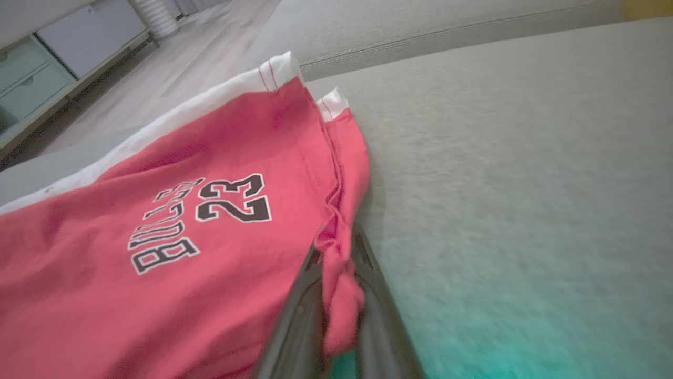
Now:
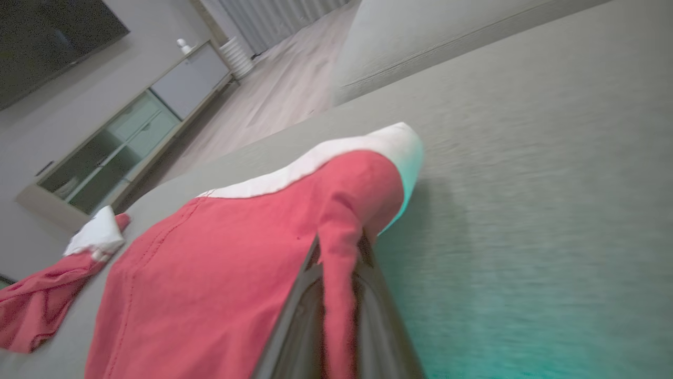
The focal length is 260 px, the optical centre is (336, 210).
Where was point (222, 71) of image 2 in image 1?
[137, 28]
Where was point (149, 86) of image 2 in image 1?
[35, 31]
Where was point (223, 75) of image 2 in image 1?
[138, 31]
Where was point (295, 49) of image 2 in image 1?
[228, 18]
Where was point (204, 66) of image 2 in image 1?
[113, 17]
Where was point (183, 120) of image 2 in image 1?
[79, 78]
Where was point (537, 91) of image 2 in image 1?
[399, 134]
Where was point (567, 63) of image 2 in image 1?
[435, 105]
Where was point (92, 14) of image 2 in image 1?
out of view
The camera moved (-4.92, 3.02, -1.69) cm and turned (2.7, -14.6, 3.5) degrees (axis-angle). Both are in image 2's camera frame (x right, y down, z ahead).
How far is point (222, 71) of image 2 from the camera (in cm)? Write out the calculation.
Same point in image 1: (137, 28)
Lens distortion: too large to triangulate
Estimated depth ~ 256.0 cm
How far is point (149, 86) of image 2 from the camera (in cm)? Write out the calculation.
Same point in image 1: (35, 31)
Lens distortion: too large to triangulate
Estimated depth ~ 190.1 cm
